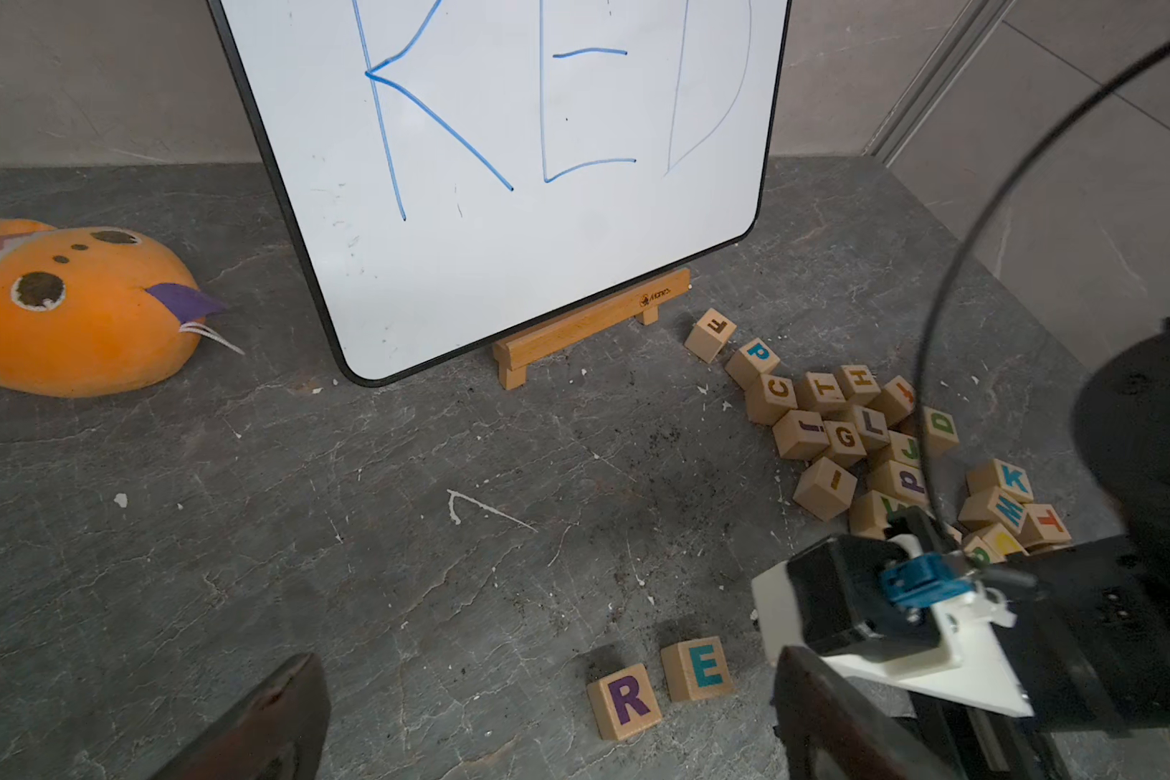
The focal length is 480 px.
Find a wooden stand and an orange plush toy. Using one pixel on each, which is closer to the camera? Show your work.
Wooden stand: at (639, 300), depth ≈ 40.3 cm
Orange plush toy: at (71, 312), depth ≈ 26.8 cm
Comparison: 26.8 < 40.3
Answer: orange plush toy
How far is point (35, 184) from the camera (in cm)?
41.9
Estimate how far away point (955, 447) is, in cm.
46.6
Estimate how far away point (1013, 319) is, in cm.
60.2
